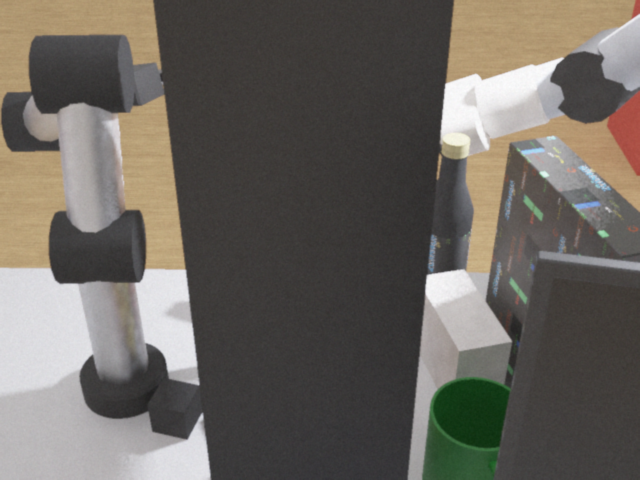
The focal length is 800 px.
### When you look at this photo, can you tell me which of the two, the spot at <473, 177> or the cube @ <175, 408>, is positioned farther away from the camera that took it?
the spot at <473, 177>

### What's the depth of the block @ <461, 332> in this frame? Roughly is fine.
around 0.85 metres

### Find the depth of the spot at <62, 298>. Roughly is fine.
around 1.04 metres

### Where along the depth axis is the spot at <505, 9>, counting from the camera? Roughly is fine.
around 4.42 metres

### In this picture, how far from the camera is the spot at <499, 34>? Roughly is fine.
around 4.11 metres

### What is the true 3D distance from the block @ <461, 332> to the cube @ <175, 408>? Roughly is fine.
around 0.31 metres

